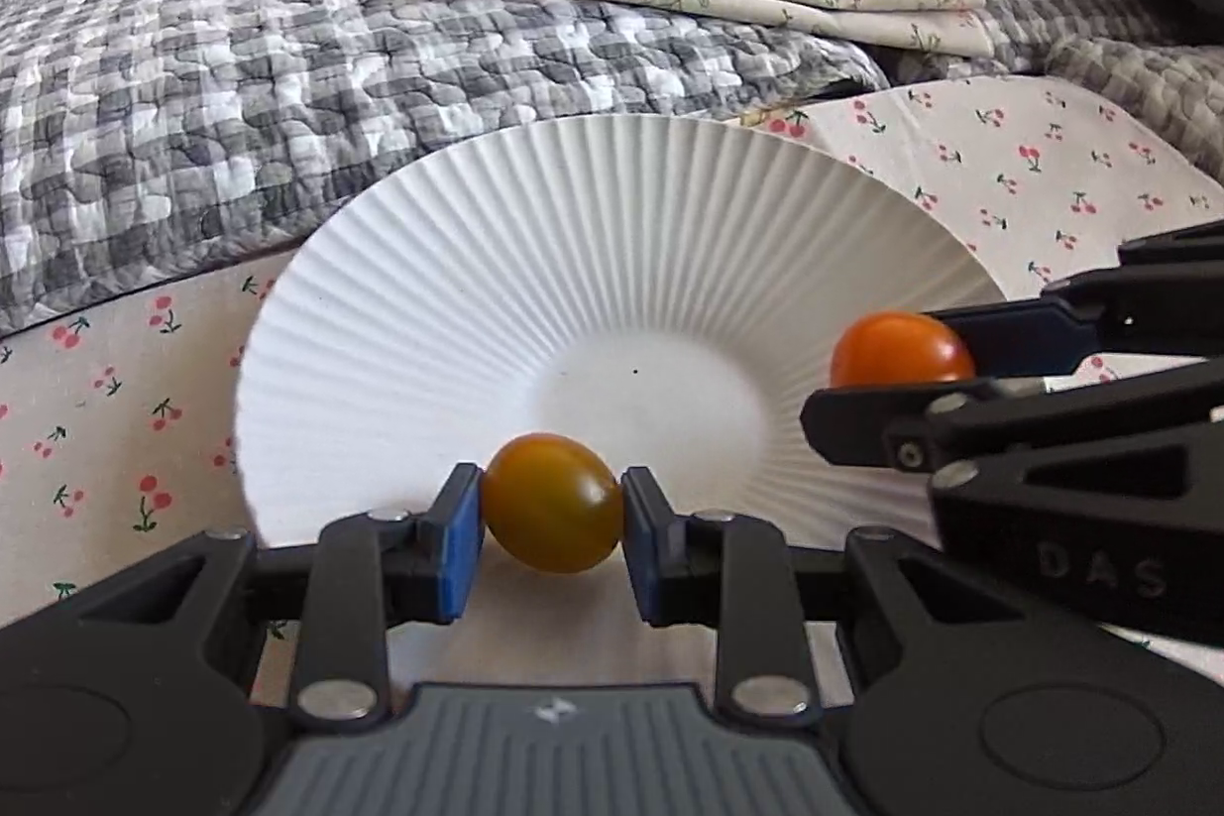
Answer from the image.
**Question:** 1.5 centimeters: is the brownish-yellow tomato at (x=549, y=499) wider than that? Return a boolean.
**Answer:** true

